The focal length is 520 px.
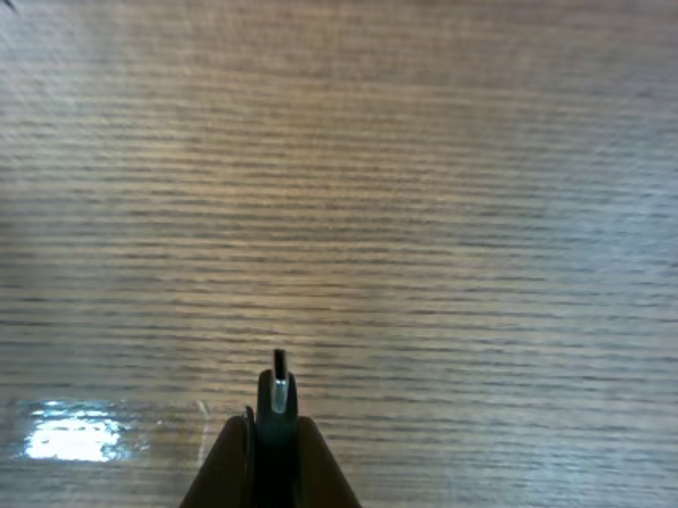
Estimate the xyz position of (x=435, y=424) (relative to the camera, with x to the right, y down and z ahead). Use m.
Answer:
(0.023, 0.042, 0.132)

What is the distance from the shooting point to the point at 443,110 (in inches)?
4.49

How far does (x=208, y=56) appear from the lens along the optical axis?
10.4 cm

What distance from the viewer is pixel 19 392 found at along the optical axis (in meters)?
0.114

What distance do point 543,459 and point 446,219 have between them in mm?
69

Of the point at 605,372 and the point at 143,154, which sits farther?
the point at 605,372

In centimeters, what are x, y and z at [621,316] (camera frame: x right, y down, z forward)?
(6.7, 1.5, 13.2)

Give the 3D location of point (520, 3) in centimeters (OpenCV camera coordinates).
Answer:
(3.7, -5.2, 11.1)

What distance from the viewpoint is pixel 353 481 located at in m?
0.132

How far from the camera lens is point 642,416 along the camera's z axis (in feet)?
0.457

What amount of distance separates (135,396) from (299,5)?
95mm

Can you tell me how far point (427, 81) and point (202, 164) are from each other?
51 millimetres

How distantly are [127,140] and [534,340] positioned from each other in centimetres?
10.5

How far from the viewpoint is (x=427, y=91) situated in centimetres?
11.3

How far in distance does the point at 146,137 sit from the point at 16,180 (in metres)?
0.030

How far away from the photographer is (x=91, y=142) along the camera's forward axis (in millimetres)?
104

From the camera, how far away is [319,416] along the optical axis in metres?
0.127

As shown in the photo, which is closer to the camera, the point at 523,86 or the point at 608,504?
the point at 523,86

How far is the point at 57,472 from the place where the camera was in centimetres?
12.0

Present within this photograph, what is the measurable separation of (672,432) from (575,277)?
0.052m
